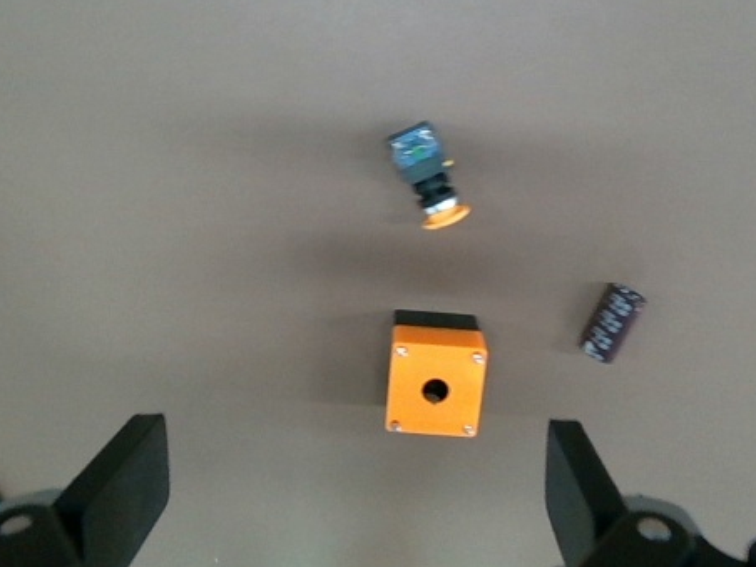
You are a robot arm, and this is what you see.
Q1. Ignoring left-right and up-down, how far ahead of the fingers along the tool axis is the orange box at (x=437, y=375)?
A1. 32.5 cm.

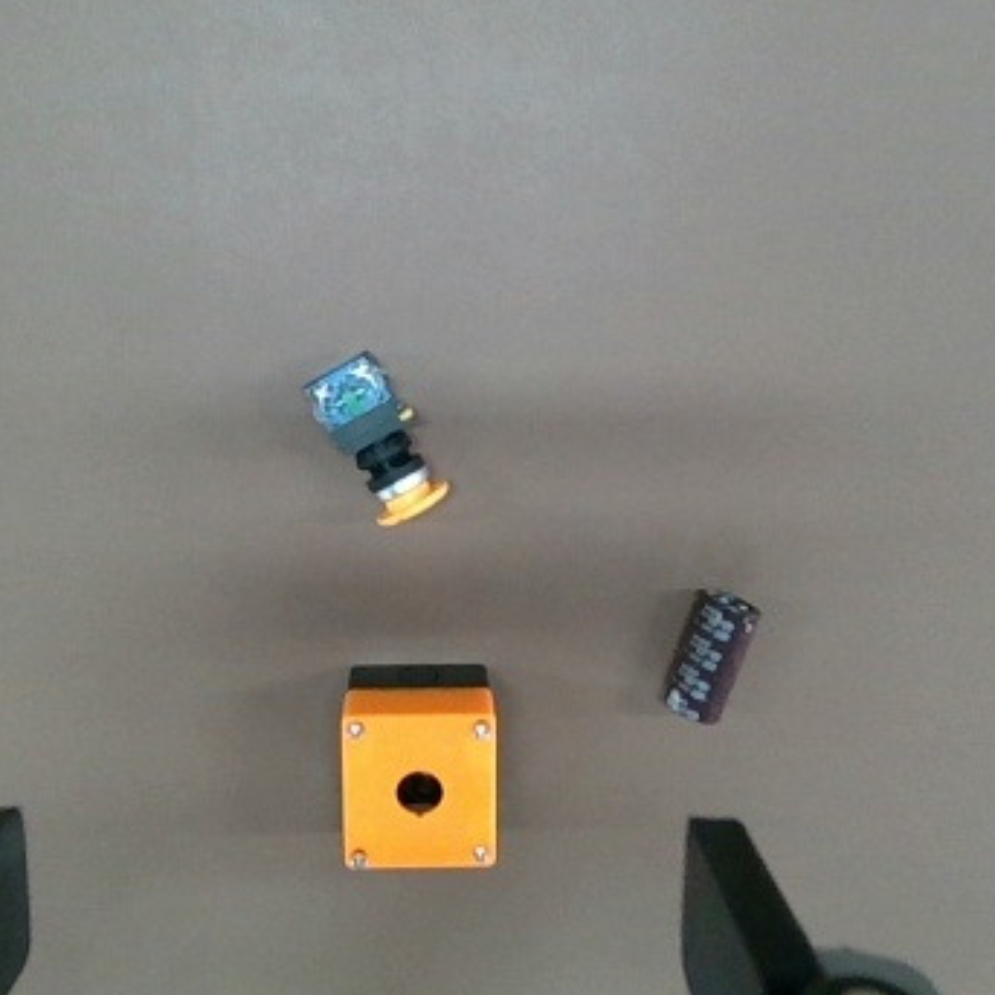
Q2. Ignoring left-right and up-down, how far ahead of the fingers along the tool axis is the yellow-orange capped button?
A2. 37.0 cm.

